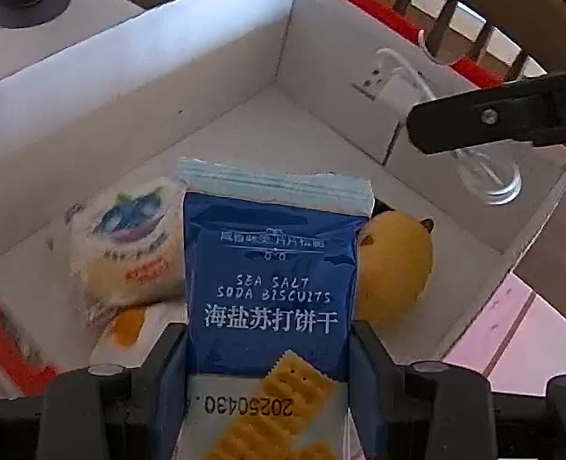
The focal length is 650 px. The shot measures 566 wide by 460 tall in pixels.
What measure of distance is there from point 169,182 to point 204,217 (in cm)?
16.3

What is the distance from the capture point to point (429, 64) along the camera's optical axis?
0.35m

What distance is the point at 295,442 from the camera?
13.5 centimetres

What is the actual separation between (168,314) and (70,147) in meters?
0.11

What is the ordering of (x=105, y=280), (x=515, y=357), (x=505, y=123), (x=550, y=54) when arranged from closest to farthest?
(x=505, y=123) → (x=105, y=280) → (x=515, y=357) → (x=550, y=54)

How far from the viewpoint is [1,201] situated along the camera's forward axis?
0.30 metres

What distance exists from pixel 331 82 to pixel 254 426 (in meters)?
0.31

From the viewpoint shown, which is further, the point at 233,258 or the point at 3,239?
the point at 3,239

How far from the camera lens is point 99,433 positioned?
0.08m

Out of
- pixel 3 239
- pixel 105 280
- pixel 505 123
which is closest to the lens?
pixel 505 123

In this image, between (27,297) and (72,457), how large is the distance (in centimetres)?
26.2

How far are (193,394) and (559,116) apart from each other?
0.11 meters

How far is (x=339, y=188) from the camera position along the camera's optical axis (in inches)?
6.17

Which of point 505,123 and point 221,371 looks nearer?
point 221,371

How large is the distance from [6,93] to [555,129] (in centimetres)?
22.2

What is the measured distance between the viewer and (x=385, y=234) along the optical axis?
13.23 inches

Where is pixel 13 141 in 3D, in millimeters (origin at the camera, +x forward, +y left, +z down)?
(286, 125, -40)

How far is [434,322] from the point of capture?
0.36 m

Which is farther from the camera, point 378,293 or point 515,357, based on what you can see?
point 515,357

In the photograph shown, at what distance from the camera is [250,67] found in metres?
0.42

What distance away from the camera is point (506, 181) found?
0.22 m

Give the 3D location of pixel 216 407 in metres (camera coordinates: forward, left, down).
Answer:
(0.137, 0.014, 0.038)

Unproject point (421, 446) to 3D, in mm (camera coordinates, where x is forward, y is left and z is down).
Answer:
(103, -23, 36)
